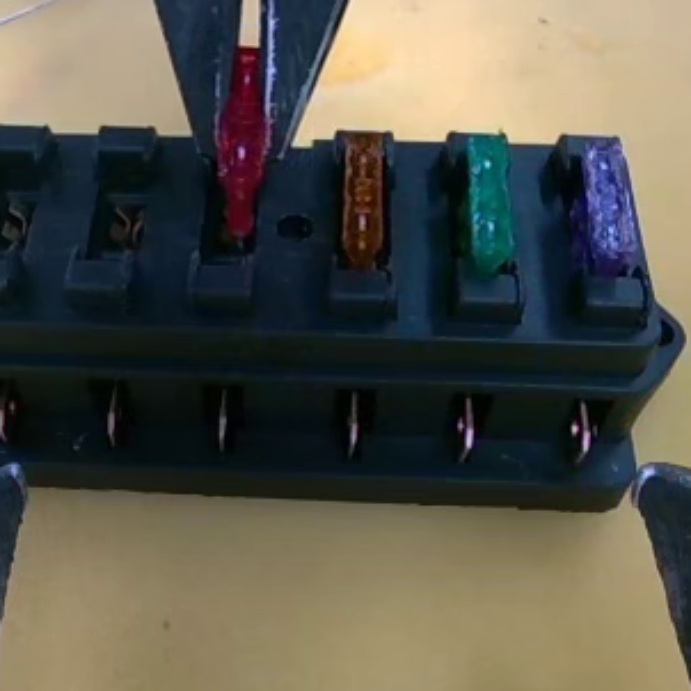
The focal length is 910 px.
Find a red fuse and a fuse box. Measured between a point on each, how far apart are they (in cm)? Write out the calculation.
Red fuse: pixel (239, 136), depth ≈ 10.8 cm
Fuse box: pixel (300, 312), depth ≈ 11.5 cm
Gap in the image plane ≈ 2.2 cm
Depth gap = 11.5 - 10.8 = 0.7 cm
Distance = √(gap in the image plane² + depth gap²) = √(2.2² + 0.7²) = 2.3 cm
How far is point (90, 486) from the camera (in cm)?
13.4
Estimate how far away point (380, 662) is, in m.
0.120
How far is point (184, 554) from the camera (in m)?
0.130
